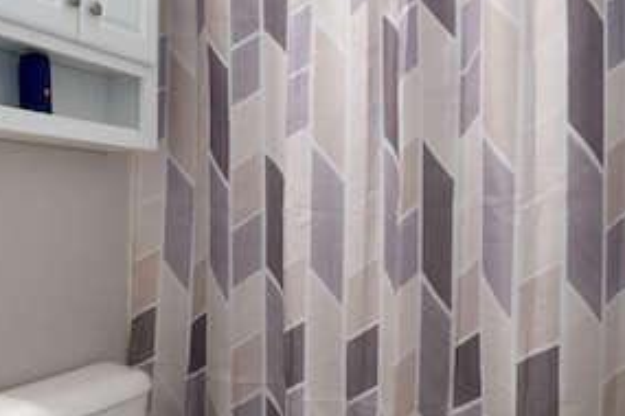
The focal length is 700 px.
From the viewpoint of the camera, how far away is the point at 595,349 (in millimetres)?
1495

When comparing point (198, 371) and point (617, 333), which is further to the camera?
point (198, 371)

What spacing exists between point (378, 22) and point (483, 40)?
0.23 metres

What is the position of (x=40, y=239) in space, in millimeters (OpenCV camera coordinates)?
(-625, 73, 1529)

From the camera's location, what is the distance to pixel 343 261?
1.66 metres

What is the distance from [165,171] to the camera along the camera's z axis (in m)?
1.83

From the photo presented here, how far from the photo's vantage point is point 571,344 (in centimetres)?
148

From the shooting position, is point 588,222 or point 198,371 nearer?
point 588,222

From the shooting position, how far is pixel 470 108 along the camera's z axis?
5.25ft

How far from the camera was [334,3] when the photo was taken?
1673 mm

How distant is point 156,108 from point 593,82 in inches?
36.4

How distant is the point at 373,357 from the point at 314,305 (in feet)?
0.57

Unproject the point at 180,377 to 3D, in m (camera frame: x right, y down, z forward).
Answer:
(-0.35, 0.45, 1.82)

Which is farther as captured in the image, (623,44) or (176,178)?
(176,178)

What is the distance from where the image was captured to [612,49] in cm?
153

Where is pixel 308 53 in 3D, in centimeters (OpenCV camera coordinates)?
(-2, -36, 170)

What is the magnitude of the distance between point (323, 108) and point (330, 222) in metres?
0.26

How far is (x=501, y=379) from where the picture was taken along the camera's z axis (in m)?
1.52

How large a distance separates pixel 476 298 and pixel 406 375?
0.22 metres

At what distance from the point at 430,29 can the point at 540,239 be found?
501 millimetres

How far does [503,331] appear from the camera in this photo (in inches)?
59.9
